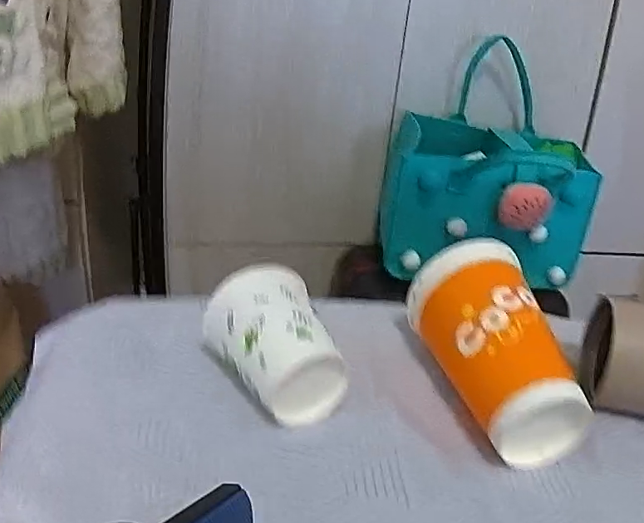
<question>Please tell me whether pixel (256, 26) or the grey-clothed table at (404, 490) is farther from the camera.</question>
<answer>pixel (256, 26)</answer>
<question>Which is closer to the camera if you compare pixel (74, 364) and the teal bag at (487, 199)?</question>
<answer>pixel (74, 364)</answer>
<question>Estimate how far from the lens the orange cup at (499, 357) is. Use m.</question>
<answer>0.336</answer>
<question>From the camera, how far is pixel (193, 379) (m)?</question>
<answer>0.385</answer>
